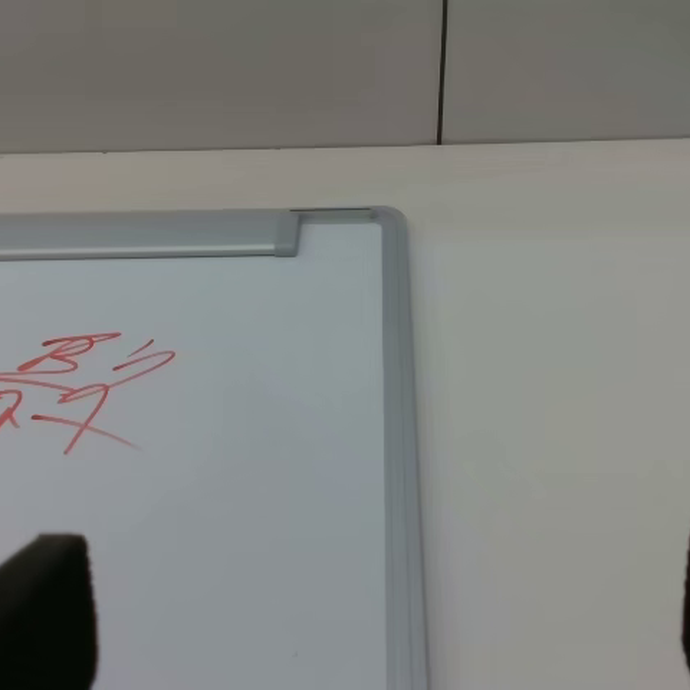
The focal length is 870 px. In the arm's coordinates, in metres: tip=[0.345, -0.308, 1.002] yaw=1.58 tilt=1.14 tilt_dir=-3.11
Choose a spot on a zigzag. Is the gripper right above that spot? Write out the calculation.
Zigzag: pixel (66, 390)
Spot straight below the gripper: below the image
Offset right in the image ≈ -0.174 m
Offset up in the image ≈ 0.269 m
Image right, in the arm's axes = (cos(yaw), sin(yaw)) = (cos(1.58), sin(1.58)) = (-0.009, 1.000)
Image up, in the arm's axes = (-sin(yaw), cos(yaw)) = (-1.000, -0.009)
Move = offset right × image right + offset up × image up = -0.174 × (-0.009, 1.000) + 0.269 × (-1.000, -0.009) = (-0.267, -0.176) m
Target = tip + move = (0.345, -0.308) + (-0.267, -0.176) = (0.078, -0.484) m
Length of the move = √((-0.267)² + (-0.176)²) = 0.320 m
Lined up (within 0.02 m)? 0.320 ≥ 0.02, so no
